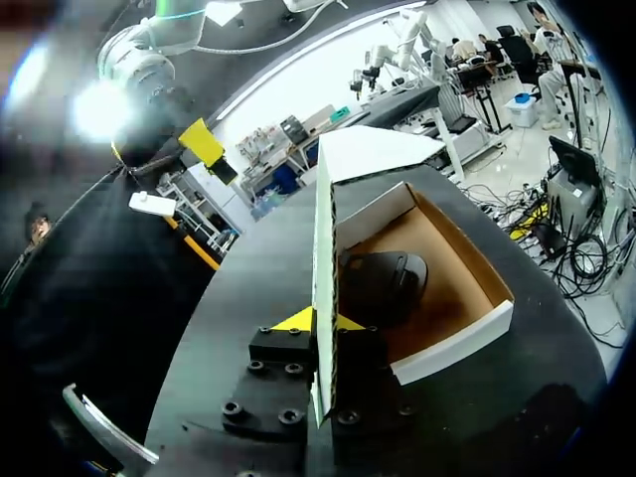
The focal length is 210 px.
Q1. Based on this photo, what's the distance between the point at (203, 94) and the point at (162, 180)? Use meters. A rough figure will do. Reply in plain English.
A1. About 2.2 m apart.

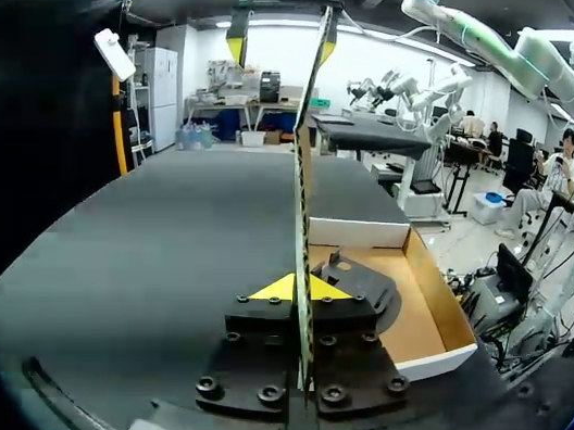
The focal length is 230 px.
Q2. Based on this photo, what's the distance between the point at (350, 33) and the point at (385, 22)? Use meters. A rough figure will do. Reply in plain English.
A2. About 0.8 m apart.

